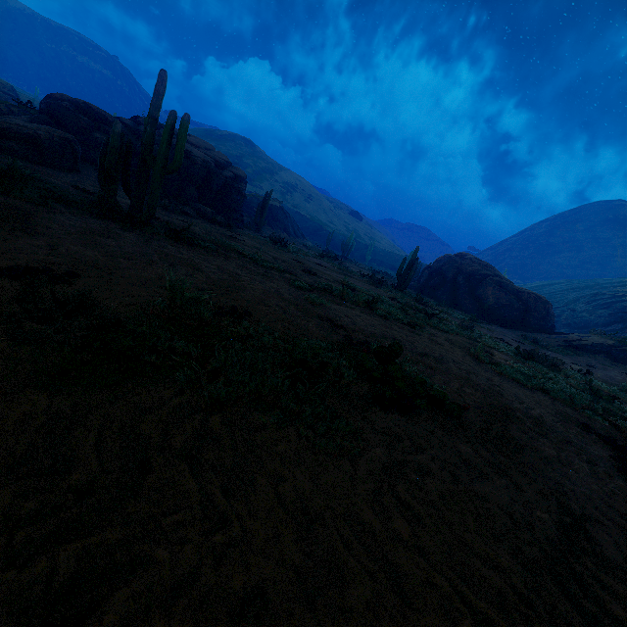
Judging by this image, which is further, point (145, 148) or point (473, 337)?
point (473, 337)

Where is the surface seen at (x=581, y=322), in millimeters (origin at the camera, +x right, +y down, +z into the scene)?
(32211, 1119, 37688)

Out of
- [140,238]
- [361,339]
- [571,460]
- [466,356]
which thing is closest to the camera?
[571,460]

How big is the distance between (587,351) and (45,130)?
3069cm

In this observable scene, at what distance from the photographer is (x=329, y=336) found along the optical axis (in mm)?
5141

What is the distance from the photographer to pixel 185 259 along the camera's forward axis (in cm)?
666

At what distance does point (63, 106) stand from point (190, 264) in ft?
59.9

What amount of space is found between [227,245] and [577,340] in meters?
22.9

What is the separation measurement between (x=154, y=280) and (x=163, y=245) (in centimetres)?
311

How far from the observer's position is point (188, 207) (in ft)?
59.0

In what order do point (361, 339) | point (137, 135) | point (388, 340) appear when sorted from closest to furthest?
point (361, 339), point (388, 340), point (137, 135)

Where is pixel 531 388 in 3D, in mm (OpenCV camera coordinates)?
(4981, 1713, 7164)

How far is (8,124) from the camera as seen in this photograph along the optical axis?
1228 cm

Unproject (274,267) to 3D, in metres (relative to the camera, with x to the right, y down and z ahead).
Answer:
(-1.27, -1.50, 10.32)

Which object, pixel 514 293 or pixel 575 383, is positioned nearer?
pixel 575 383

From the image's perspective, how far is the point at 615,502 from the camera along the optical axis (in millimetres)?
3279

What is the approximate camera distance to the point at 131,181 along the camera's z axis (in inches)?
674

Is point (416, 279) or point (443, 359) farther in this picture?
point (416, 279)

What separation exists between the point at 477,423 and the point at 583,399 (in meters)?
5.74

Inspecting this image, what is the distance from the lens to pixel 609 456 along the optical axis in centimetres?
454

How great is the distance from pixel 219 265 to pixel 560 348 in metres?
21.7

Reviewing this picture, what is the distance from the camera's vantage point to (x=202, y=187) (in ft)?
63.4

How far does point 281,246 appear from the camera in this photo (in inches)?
757
